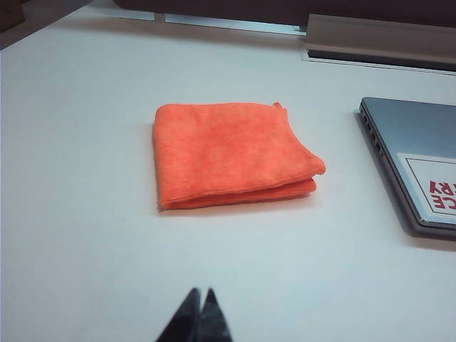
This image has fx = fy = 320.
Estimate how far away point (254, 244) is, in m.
0.257
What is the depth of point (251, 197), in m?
0.288
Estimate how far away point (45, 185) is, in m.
0.293
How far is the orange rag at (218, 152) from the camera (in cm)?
32.0
